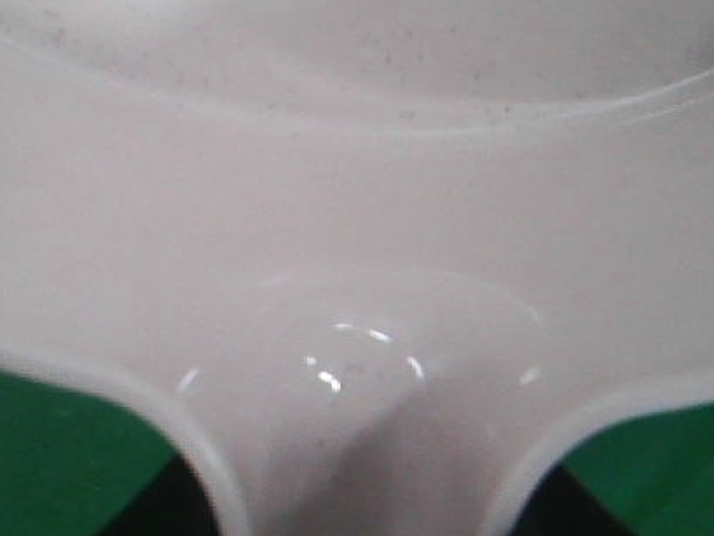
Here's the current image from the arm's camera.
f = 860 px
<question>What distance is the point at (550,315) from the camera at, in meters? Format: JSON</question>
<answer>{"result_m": 0.118}</answer>
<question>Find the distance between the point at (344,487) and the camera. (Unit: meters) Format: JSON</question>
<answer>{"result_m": 0.092}</answer>
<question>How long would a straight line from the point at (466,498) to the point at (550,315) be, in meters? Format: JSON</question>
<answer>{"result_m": 0.037}</answer>
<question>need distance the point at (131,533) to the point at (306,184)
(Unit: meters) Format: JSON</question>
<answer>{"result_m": 0.063}</answer>
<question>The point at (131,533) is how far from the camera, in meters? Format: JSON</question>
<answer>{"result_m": 0.081}</answer>
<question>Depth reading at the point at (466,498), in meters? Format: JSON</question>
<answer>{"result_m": 0.089}</answer>
